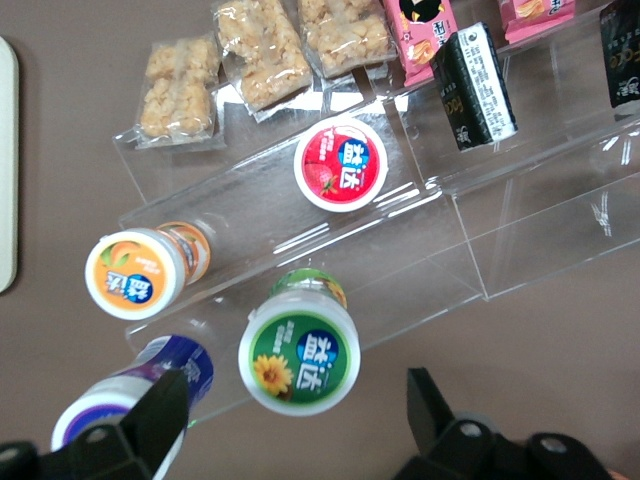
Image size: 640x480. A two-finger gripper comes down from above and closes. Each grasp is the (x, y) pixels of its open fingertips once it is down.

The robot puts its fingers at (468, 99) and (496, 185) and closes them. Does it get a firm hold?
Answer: No

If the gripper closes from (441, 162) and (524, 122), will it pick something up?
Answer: Yes

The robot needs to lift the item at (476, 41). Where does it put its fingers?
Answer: [[426, 113], [506, 72]]

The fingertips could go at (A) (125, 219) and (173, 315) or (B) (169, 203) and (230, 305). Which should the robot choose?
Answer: A

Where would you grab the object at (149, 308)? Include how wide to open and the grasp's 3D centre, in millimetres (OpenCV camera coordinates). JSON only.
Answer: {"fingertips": [[128, 214], [176, 318]], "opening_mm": 77, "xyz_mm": [-116, 18, 258]}

